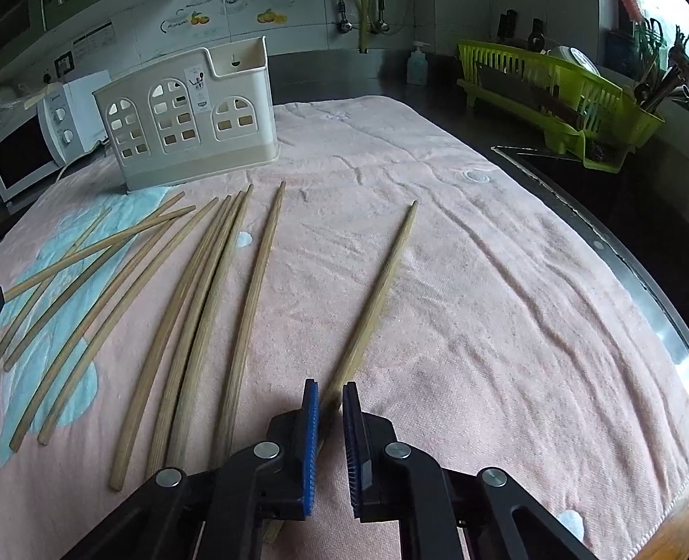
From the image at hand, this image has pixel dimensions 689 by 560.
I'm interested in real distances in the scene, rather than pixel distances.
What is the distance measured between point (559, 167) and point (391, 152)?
299 millimetres

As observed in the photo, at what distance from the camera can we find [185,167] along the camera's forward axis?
299 millimetres

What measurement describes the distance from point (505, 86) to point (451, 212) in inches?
19.57

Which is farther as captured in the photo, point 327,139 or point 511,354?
point 327,139

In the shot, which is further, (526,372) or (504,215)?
(504,215)

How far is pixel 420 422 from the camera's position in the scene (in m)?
0.12

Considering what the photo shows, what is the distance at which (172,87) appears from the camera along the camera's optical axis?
235 millimetres

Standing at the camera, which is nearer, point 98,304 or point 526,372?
point 526,372

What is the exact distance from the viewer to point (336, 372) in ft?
0.46

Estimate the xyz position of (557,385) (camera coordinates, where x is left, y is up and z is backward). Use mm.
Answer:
(-109, -50, -127)

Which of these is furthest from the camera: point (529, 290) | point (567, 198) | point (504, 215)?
point (567, 198)

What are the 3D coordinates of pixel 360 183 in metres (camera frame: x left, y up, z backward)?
(-0.014, 0.085, -0.269)

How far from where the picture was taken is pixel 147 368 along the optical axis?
0.455ft

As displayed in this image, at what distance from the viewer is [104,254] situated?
220mm

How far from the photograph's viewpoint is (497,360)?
14.0 centimetres

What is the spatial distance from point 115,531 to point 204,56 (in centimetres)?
33.6

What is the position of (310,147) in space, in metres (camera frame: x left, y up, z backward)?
(0.037, 0.155, -0.345)

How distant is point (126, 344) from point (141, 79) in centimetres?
26.1

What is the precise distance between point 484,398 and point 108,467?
0.18m

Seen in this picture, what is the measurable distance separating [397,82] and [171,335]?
1.07 meters

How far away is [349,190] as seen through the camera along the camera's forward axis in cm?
26.0

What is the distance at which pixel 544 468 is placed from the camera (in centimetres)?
9.8

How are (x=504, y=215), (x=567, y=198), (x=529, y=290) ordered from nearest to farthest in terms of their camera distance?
1. (x=529, y=290)
2. (x=504, y=215)
3. (x=567, y=198)
